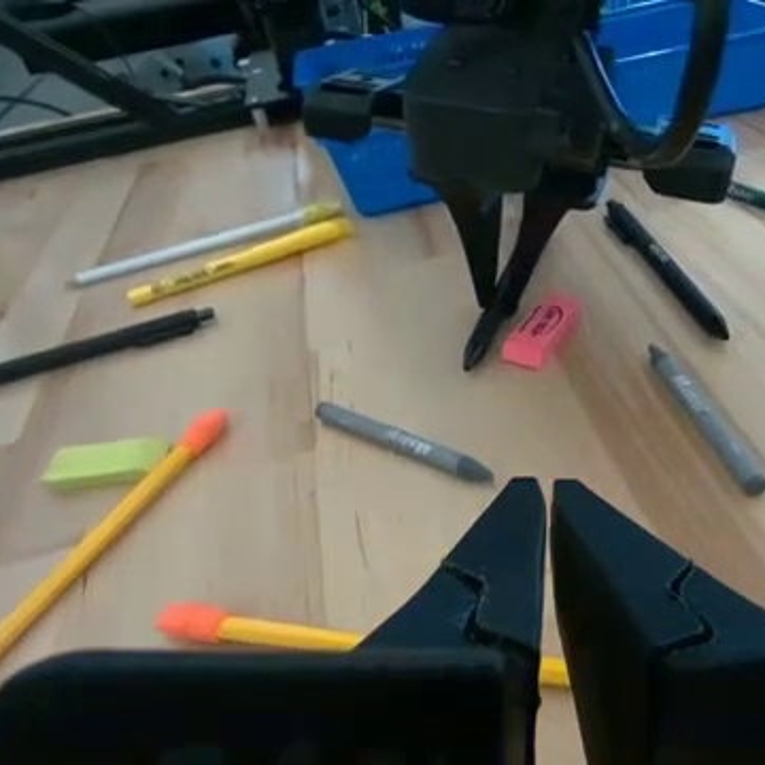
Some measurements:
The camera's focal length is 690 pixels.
With respect to the fingertips, the black pen seen at (621,222) shows up on the right side of the frame.
Measured along the camera's axes, the move that sends the pink eraser seen at (530,343) to where the black pen seen at (621,222) is comes to 0.056 metres to the right, 0.073 metres up and 0.071 metres forward.
